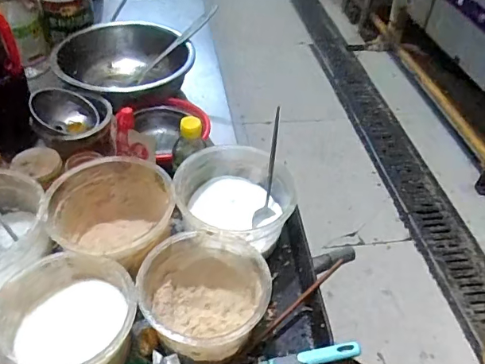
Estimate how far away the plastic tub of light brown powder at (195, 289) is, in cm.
57.9
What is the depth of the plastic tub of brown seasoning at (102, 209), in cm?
66.0
